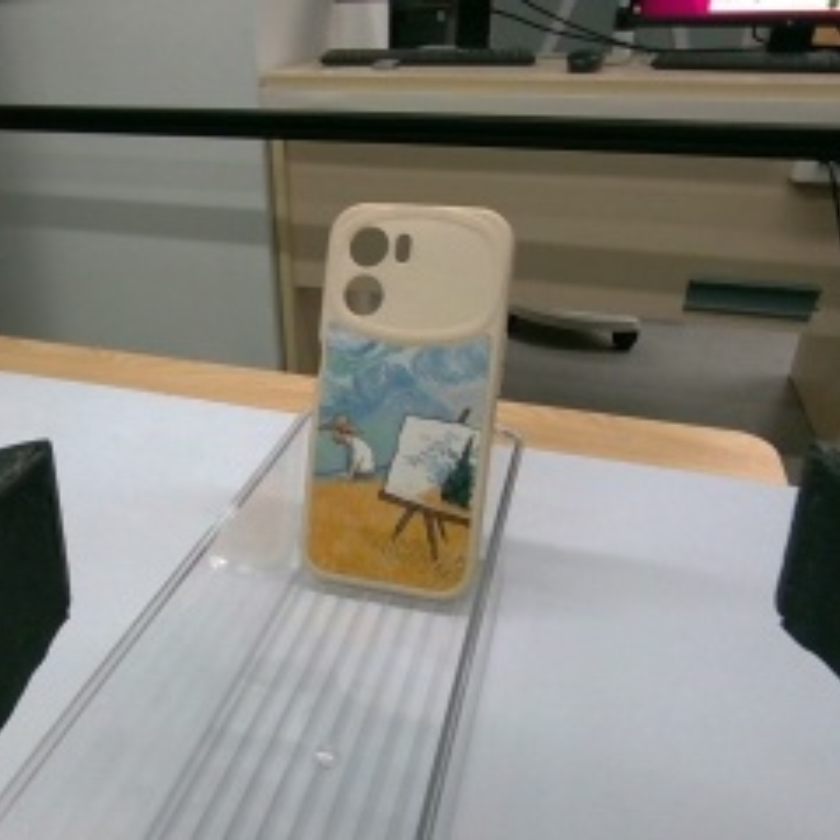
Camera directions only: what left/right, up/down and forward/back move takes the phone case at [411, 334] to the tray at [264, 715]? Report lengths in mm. 58 left, then 147 down, then 42 back
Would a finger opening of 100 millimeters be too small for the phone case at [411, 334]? No.
